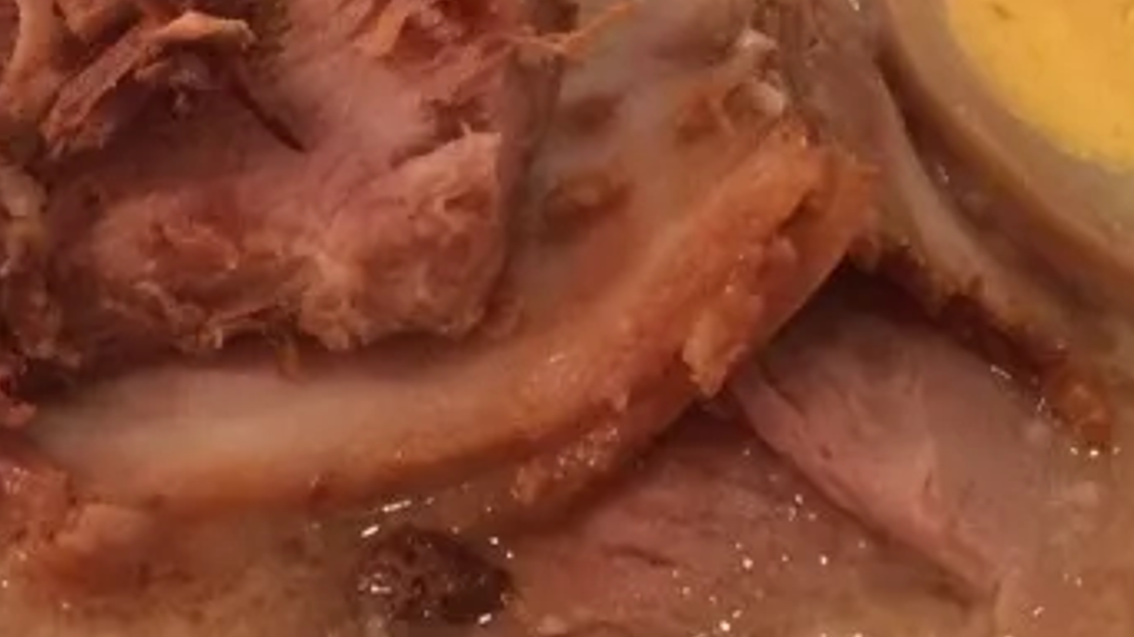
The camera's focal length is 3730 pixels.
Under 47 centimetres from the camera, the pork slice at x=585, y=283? Yes.
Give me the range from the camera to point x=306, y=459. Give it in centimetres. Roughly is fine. Approx. 25 centimetres.
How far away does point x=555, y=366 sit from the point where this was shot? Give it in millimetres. Approx. 246 millimetres.
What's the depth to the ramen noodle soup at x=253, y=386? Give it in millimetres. Approx. 250 millimetres.
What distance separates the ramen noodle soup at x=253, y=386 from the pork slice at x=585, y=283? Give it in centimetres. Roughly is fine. Approx. 2 centimetres.
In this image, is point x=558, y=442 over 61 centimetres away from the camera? No.
